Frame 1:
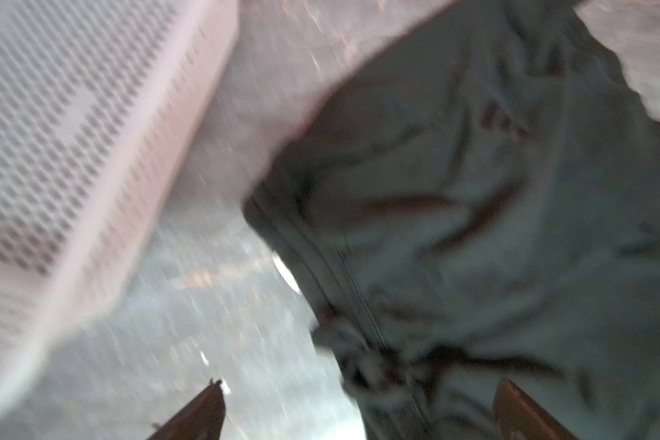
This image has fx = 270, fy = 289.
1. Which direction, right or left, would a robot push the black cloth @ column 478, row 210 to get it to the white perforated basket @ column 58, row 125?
left
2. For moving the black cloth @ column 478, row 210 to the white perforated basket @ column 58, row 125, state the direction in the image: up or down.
up
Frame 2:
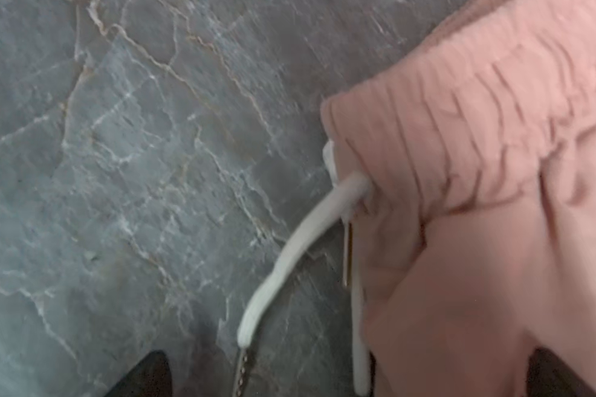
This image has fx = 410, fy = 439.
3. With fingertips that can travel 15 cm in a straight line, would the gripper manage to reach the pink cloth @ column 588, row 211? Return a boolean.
true
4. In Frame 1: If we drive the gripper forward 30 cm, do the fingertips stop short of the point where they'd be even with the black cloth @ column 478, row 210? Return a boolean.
false
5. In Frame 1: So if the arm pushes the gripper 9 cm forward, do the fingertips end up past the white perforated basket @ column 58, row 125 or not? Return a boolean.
false
